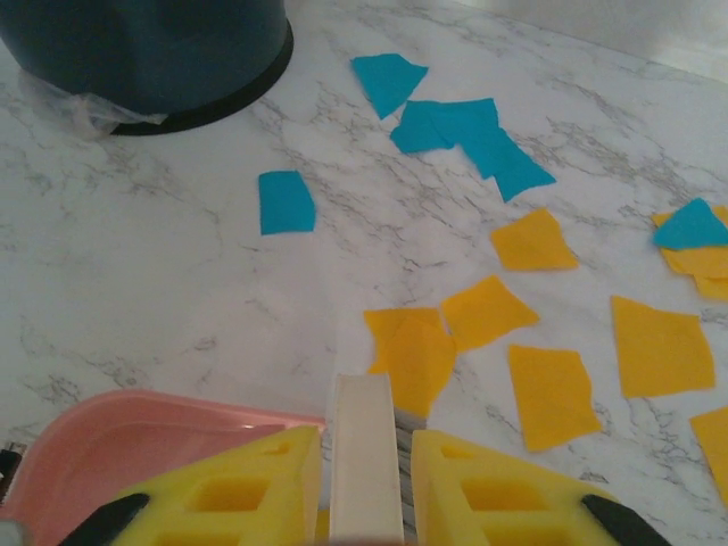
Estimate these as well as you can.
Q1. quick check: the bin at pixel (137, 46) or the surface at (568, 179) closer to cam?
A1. Should be the bin at pixel (137, 46).

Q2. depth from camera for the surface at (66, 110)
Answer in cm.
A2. Roughly 33.3 cm.

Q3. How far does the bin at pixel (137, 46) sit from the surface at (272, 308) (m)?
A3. They're about 0.198 m apart.

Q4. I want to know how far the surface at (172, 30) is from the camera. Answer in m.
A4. Somewhere near 0.296 m.

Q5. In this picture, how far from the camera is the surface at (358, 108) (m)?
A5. Estimated at 0.375 m.

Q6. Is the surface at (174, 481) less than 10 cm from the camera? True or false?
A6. True

